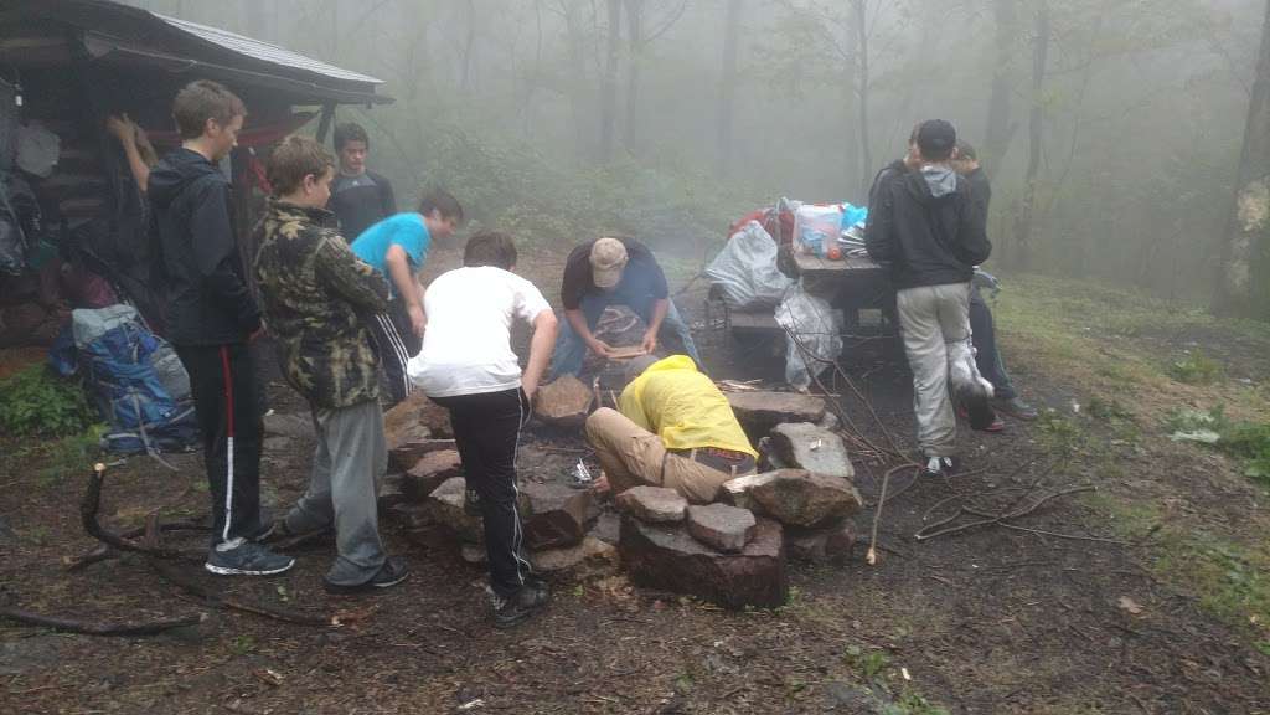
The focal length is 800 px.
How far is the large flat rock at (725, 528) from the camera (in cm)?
360.9
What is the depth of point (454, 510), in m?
3.91
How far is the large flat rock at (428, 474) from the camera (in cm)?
426.2
